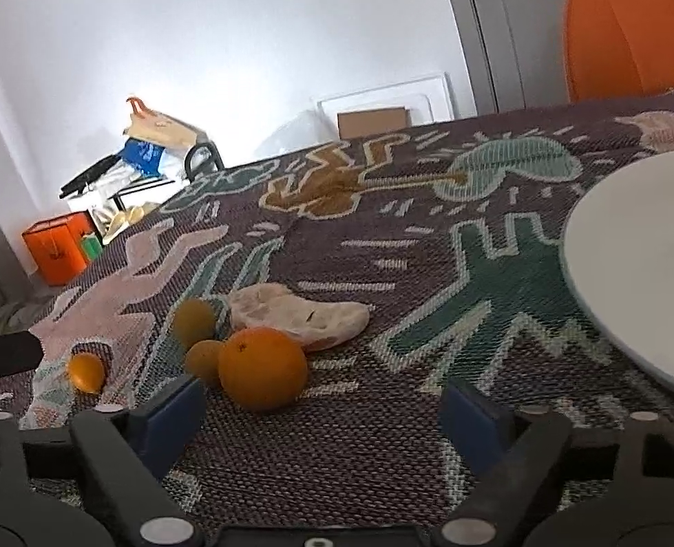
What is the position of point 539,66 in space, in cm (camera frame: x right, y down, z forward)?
(66.5, -67.0, 148.8)

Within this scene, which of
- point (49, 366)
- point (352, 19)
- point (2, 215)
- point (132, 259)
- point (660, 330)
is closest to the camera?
point (660, 330)

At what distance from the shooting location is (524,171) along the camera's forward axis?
36.4 centimetres

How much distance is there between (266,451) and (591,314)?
0.15 metres

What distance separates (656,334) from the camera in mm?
178

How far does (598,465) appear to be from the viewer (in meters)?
0.08

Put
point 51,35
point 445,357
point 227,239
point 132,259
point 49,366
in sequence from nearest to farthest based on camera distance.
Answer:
point 445,357, point 49,366, point 227,239, point 132,259, point 51,35

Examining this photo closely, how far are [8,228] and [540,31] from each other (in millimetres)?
2660

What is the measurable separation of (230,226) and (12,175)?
8.325ft

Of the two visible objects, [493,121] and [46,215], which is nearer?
[493,121]

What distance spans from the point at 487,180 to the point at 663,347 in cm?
22.7

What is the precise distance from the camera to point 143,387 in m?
0.28

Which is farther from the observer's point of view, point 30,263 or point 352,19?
point 30,263

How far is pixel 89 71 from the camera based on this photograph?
6.269 feet

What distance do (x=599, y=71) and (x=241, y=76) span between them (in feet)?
4.78

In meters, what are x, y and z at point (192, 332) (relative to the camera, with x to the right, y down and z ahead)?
(-0.084, 0.035, 0.291)

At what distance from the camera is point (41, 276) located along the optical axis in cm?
251.1

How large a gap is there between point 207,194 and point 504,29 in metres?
1.34

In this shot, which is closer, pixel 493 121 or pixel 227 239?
pixel 227 239

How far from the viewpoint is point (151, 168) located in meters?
1.80

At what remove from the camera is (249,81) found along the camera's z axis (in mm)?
1786

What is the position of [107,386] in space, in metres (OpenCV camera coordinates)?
(-0.142, 0.071, 0.292)

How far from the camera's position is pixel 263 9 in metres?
1.62
